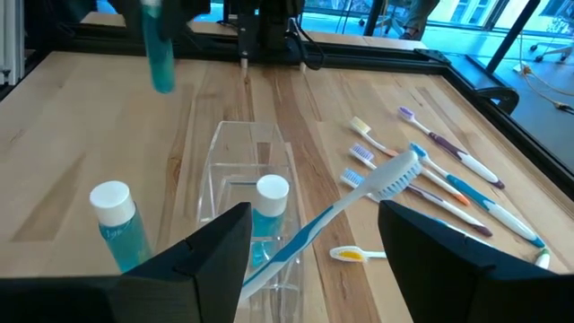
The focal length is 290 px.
Prompt: If I want to set a napkin beside the white cap at (110, 197) on the side away from the small blue white-capped bottle at (270, 205), which side of the white cap at (110, 197) is that in the image, left or right?
Response: left

Prompt: Of the teal white-capped bottle at (122, 231) and the small blue white-capped bottle at (270, 205), how many sit further right in the photo than the small blue white-capped bottle at (270, 205): none or one?
Response: none

Prompt: Which direction, left or right, do you sweep the white cap at (110, 197) to get it closer to the gripper, as the camera sees it?
Response: right

